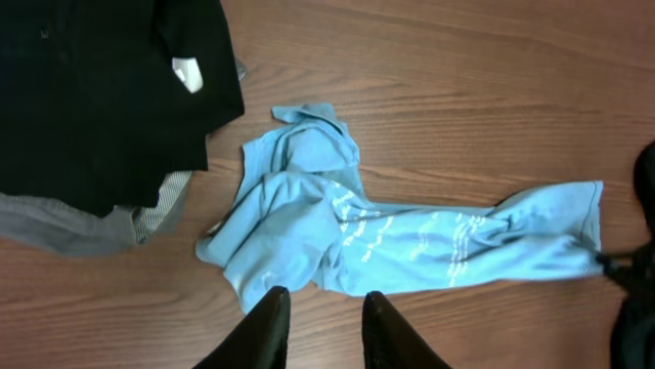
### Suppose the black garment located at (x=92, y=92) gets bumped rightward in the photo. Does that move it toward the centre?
yes

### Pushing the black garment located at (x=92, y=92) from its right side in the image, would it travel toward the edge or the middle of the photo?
the edge

